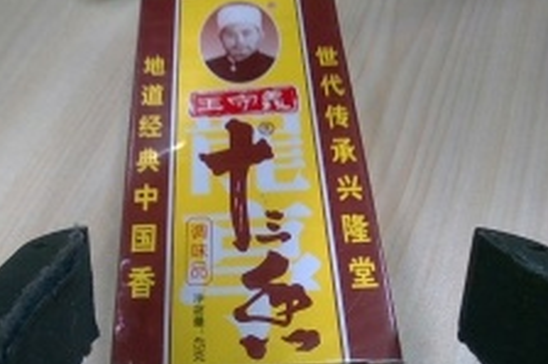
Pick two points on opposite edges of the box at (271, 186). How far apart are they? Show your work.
Physical span ≈ 5.7 cm
Opposite edges: (125, 191), (367, 183)
Span in pixels = √((367 − 125)² + (191 − 183)²) = 242 px
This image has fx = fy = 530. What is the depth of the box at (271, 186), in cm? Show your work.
Distance from the camera = focal length × physical span ÷ span in pixels = 530 × 5.7 ÷ 242 = 12.5 cm
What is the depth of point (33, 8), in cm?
19.7
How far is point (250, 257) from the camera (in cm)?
11.6
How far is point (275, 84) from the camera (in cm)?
14.1
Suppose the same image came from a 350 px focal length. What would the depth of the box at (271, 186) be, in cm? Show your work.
Distance from the camera = focal length × physical span ÷ span in pixels = 350 × 5.7 ÷ 242 = 8.2 cm
